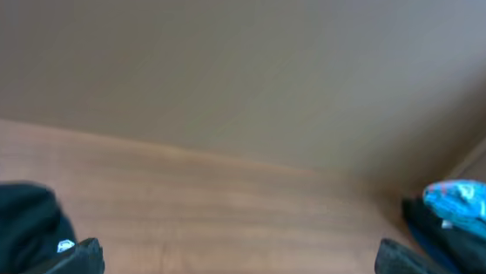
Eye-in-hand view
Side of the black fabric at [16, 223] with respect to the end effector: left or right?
I'd say left.
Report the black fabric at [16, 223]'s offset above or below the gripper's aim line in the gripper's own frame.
The gripper should go 0.150 metres down.
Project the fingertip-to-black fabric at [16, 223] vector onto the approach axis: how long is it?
0.187 metres or so.
